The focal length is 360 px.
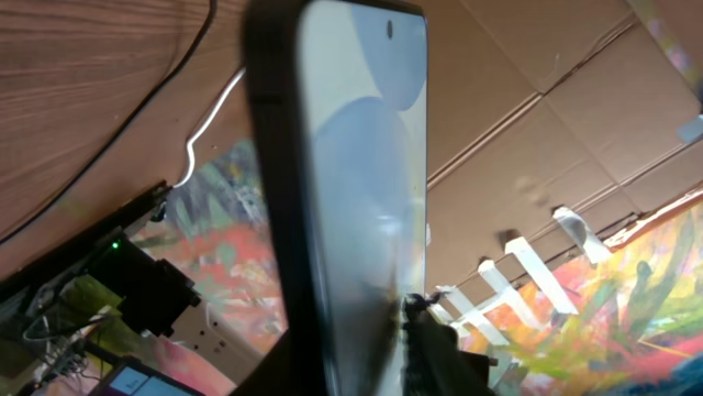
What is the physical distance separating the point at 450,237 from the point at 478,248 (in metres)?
0.087

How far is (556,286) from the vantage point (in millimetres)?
1034

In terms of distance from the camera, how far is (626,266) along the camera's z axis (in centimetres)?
95.9

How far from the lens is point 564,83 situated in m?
0.788

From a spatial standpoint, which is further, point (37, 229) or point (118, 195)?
point (118, 195)

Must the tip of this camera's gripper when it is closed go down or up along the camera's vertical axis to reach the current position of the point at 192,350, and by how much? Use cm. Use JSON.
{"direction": "down", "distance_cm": 15.9}

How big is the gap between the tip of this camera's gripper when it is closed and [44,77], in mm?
231

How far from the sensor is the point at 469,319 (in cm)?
116.5

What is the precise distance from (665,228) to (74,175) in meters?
1.191

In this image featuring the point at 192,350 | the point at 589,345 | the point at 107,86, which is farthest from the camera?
the point at 589,345

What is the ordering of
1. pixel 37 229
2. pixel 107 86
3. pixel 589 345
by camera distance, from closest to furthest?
pixel 107 86, pixel 37 229, pixel 589 345

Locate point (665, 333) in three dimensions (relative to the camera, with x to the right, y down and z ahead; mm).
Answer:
(906, 391, 1025)

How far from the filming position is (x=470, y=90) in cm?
83.3

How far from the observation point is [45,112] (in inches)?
8.90

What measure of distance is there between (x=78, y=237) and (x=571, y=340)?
1298 millimetres

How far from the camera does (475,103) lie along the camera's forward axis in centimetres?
84.5

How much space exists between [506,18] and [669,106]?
0.404m

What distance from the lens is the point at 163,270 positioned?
0.469 m

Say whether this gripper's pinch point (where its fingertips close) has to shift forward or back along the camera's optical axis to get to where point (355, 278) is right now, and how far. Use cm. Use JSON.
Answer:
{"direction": "back", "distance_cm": 1.8}

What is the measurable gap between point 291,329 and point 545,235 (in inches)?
41.85

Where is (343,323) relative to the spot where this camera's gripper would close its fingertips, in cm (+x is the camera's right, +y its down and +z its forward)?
(-0.1, -0.8, -2.3)

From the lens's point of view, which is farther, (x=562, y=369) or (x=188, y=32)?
(x=562, y=369)

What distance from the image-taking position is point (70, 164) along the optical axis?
0.984ft

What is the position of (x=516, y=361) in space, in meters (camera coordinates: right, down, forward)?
(0.560, 0.553, 1.206)

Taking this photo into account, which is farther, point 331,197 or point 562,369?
point 562,369

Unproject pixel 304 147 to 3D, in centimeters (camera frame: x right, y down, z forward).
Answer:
(-0.8, -0.8, 5.7)

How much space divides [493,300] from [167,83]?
1079 mm
